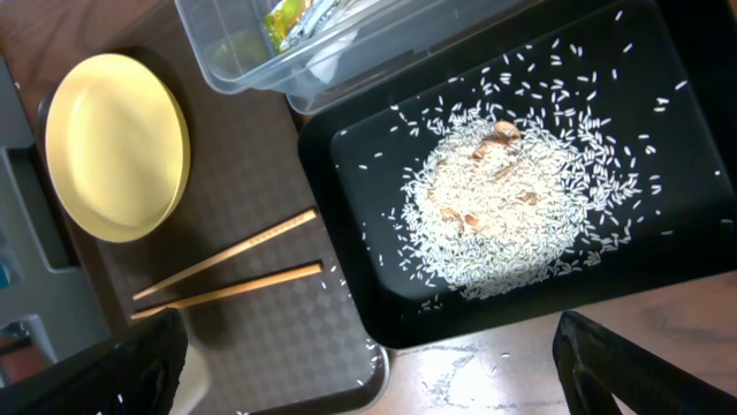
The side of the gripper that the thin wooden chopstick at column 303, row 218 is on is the left.
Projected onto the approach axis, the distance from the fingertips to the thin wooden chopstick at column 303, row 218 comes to 0.223 meters.
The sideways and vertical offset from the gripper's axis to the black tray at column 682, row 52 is 0.201 meters right and 0.062 meters up.
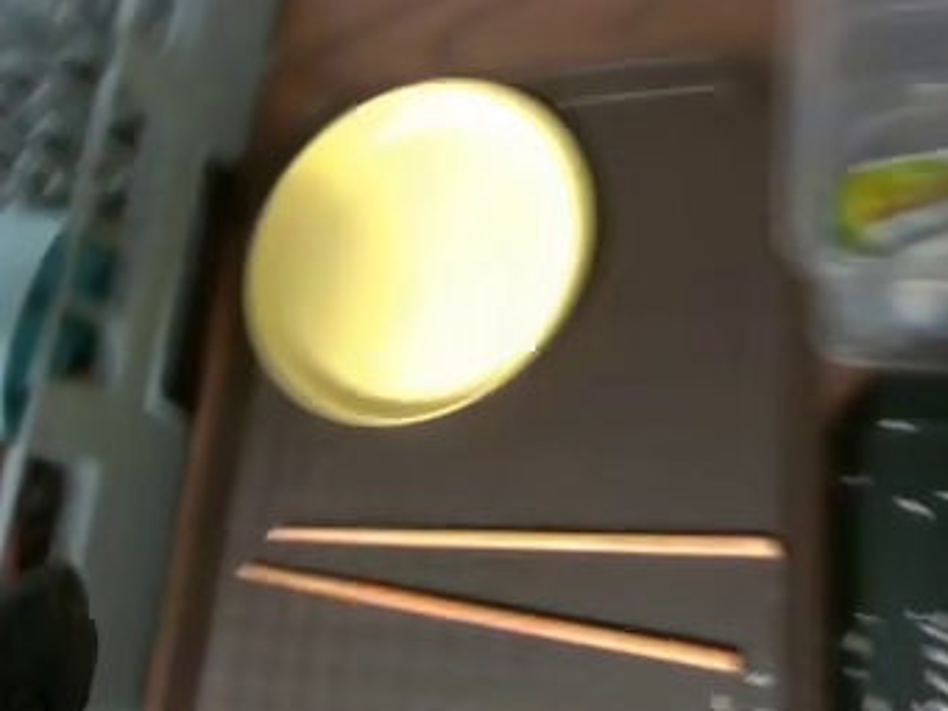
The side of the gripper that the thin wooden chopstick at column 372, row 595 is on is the left.
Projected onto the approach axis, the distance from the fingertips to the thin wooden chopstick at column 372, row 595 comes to 0.256 meters.
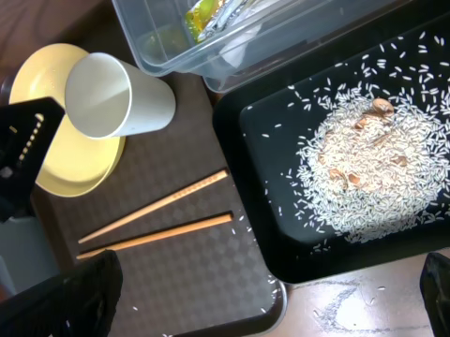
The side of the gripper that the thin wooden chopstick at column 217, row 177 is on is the left.
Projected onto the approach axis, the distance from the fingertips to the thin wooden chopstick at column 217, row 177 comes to 0.223 meters.
